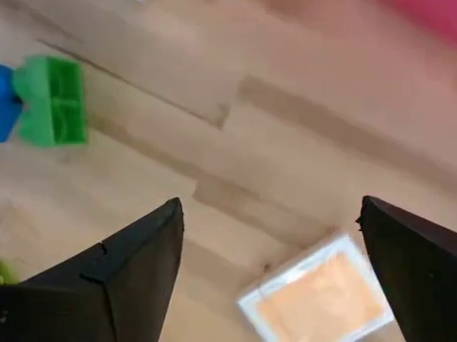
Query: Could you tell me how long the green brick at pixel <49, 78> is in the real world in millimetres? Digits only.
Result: 61
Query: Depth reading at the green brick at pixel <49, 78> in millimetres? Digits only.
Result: 219
